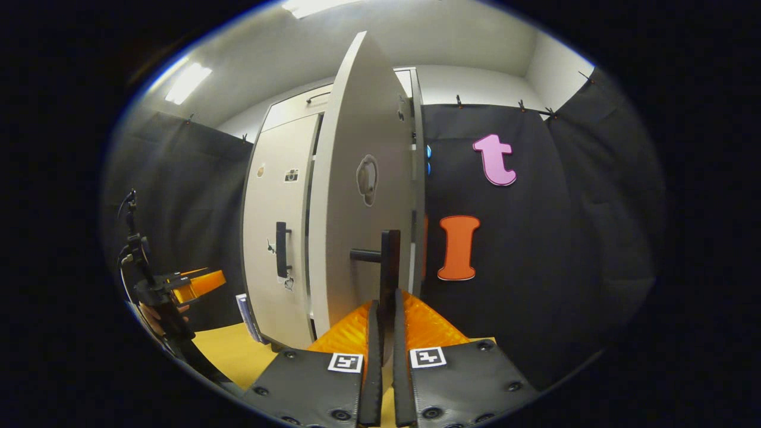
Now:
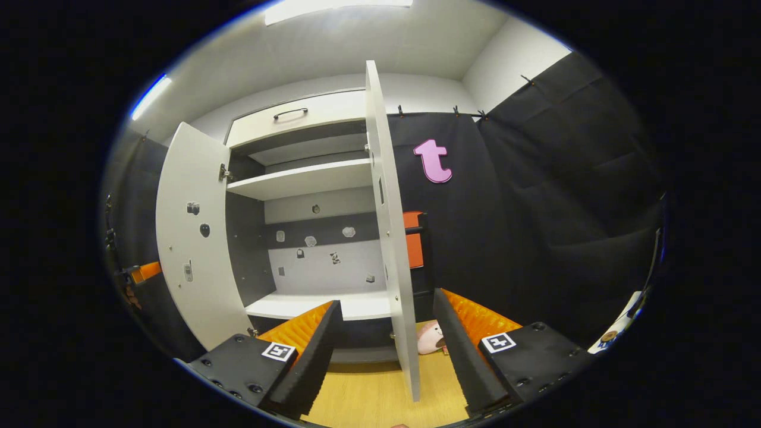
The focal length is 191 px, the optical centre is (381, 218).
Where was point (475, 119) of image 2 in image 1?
[544, 117]
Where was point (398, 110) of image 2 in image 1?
[456, 101]
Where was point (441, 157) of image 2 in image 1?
[505, 155]
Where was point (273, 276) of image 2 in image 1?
hidden
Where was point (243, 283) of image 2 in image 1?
hidden
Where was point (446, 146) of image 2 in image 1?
[511, 144]
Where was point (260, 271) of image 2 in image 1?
hidden
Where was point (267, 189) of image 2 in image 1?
hidden
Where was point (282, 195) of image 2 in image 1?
hidden
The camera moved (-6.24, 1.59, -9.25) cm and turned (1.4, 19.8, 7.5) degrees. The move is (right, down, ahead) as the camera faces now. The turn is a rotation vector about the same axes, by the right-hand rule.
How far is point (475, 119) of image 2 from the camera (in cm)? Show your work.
In image 1: (544, 117)
Lens distortion: too large to triangulate
Depth ≈ 92.5 cm
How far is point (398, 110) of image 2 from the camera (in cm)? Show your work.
In image 1: (456, 101)
Lens distortion: too large to triangulate
Depth ≈ 89.0 cm
